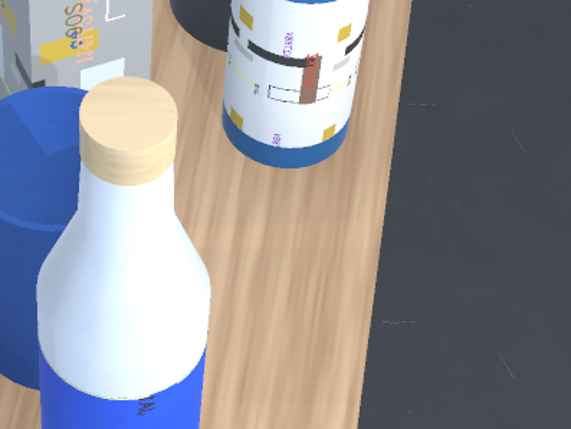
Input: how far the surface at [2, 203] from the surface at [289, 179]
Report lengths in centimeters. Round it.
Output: 15 cm
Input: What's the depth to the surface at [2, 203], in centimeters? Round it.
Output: 78 cm
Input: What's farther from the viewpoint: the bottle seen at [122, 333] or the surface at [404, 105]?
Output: The surface at [404, 105]
